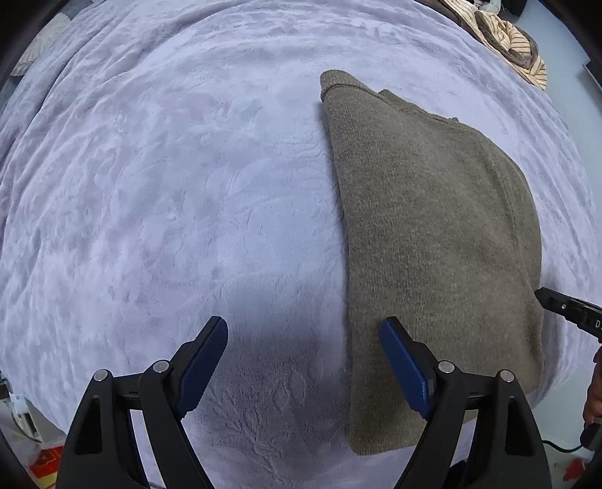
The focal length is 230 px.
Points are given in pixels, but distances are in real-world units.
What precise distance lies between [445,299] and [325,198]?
0.11 meters

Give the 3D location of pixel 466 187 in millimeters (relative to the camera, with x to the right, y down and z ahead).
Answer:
(126, -51, 140)

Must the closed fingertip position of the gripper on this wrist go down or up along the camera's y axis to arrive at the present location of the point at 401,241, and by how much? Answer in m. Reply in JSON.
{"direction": "up", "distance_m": 0.042}

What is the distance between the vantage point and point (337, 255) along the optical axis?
165 mm

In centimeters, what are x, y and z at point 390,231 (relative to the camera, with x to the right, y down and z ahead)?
(5.0, -1.3, 12.4)

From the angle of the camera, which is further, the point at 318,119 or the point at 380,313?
the point at 318,119

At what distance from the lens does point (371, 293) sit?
0.422 ft

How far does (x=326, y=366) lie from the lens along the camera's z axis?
0.15m

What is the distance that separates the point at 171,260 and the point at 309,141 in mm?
148

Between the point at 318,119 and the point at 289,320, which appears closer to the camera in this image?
the point at 289,320

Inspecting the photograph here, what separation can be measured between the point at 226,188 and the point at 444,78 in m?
0.34

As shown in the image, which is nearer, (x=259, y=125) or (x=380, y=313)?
(x=380, y=313)

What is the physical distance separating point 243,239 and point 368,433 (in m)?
0.16

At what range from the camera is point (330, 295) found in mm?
159

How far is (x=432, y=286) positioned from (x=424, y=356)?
0.05 m

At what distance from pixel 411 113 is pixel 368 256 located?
0.15m

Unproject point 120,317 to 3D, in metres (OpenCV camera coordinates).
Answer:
(-0.148, 0.052, 0.142)

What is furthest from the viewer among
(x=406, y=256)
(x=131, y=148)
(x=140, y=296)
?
(x=131, y=148)

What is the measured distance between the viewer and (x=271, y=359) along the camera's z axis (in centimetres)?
14.6

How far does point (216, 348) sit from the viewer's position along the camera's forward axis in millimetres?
97

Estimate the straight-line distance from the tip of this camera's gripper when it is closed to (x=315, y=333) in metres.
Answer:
0.03

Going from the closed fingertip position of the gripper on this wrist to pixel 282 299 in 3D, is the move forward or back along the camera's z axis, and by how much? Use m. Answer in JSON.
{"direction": "forward", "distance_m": 0.026}

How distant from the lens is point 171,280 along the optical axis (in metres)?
0.15

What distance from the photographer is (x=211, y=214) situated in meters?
0.17

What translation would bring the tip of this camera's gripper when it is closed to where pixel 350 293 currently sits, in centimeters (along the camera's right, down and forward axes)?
(3.2, -0.9, 1.7)

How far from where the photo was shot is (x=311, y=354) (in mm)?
149

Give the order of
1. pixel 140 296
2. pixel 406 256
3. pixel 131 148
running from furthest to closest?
pixel 131 148
pixel 140 296
pixel 406 256
